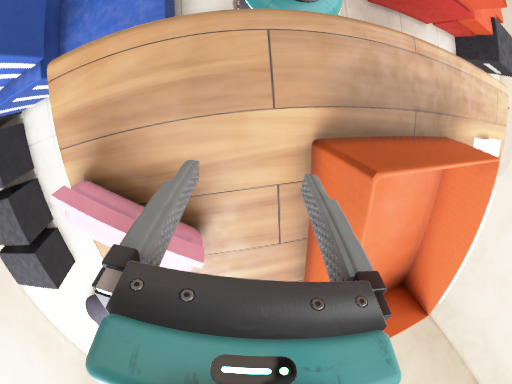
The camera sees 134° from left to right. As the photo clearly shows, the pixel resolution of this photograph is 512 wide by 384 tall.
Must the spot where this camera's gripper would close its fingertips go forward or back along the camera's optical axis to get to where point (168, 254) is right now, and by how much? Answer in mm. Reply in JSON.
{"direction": "forward", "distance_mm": 23}

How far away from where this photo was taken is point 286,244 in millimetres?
304

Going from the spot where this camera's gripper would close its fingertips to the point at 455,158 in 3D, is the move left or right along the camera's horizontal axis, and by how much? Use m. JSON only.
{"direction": "right", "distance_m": 0.217}

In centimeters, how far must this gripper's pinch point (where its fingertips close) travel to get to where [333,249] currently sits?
8.9

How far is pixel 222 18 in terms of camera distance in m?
0.17

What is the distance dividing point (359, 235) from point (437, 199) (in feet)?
0.98

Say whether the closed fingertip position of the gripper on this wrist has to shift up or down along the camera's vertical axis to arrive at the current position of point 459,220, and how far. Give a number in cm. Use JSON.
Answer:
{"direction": "down", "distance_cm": 6.2}

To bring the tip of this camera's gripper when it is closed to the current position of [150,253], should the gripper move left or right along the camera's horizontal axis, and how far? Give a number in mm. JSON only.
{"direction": "left", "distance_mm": 39}

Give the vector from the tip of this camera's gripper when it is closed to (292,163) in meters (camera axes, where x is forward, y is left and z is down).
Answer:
(0.086, -0.047, -0.022)

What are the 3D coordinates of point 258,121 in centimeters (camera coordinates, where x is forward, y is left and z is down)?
(22.8, -0.3, -7.6)

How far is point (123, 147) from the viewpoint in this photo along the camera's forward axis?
0.21m

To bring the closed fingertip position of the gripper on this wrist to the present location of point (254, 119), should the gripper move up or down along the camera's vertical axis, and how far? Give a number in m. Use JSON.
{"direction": "up", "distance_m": 0.066}

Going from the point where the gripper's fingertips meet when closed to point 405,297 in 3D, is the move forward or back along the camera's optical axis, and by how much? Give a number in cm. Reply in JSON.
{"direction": "forward", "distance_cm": 21.5}

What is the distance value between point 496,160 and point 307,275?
34.2 centimetres

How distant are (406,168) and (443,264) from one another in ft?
1.09

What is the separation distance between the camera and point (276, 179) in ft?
0.85

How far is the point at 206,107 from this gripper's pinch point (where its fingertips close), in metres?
0.10

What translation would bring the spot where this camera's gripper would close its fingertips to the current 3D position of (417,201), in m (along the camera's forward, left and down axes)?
(0.147, -0.290, 0.029)

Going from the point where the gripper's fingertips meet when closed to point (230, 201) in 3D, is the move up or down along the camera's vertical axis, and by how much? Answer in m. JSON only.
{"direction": "down", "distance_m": 0.023}

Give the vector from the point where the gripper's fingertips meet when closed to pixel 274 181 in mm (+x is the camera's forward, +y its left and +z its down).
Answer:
(92, -26, 0)
